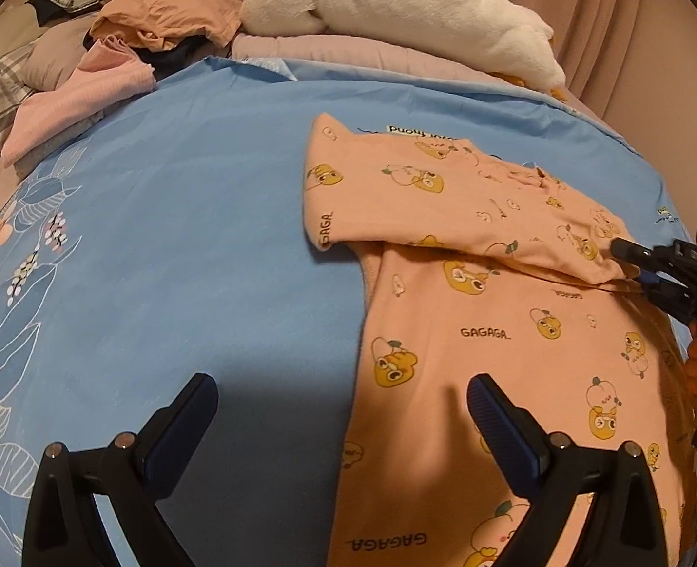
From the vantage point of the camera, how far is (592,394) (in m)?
0.13

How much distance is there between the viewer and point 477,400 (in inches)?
3.91

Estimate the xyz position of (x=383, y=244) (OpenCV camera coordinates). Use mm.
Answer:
(21, -23, 177)

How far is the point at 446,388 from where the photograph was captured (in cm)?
12.5

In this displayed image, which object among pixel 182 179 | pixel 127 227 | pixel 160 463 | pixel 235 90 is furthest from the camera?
pixel 235 90

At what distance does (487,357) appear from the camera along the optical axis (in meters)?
0.14

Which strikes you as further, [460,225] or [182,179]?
[182,179]

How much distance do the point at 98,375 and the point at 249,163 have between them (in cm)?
19.2

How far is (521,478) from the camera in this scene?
0.201 ft

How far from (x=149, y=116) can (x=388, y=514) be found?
0.42 m

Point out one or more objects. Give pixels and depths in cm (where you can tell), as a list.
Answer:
- peach printed garment (467, 338): 14.4 cm
- cream plush blanket (394, 1)

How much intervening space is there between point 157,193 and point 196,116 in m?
0.14

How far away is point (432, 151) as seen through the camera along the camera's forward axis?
25.6cm

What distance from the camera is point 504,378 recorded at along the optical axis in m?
0.13

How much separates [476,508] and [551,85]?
66.4cm

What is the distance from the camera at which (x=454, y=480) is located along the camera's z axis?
9.9cm

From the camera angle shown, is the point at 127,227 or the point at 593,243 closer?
the point at 127,227

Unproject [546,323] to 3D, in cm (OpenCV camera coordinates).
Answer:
(12.3, 2.4, 15.8)
